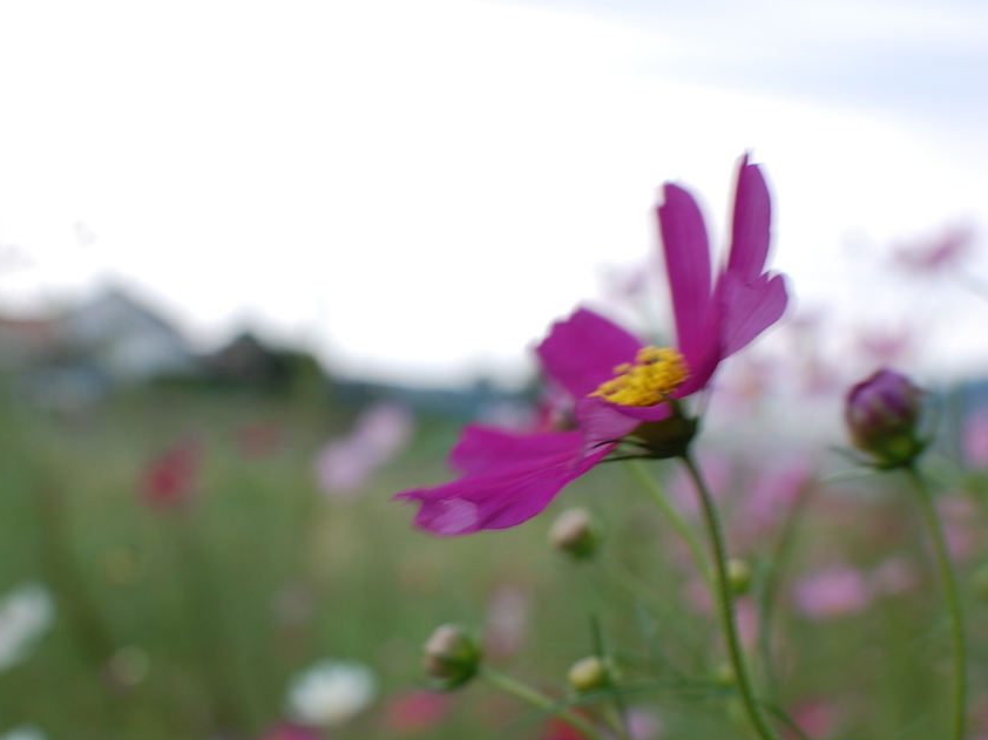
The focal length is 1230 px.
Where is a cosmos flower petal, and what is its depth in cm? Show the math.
Pixel: (500, 493)
Edge pixels: (417, 521), (610, 449)
Apparent size = √((610 − 417)² + (521 − 449)²) = 206 px
Actual size ≈ 3.4 cm
Depth = focal length × actual size ÷ apparent size = 1230 × 3.4 ÷ 206 = 20.3 cm
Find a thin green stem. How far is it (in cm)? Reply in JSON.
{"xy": [729, 613], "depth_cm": 18.6}
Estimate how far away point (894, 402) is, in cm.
22.9
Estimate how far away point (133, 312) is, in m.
0.796
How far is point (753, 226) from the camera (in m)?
0.202
